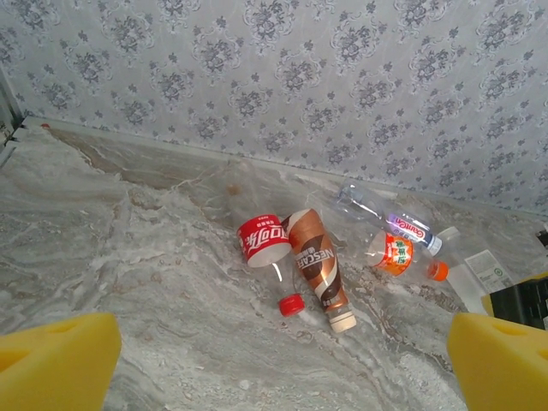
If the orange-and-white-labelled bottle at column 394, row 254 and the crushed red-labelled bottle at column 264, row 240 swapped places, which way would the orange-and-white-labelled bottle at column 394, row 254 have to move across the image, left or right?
left

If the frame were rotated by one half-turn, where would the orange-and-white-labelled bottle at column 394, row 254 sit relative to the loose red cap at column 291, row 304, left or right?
left

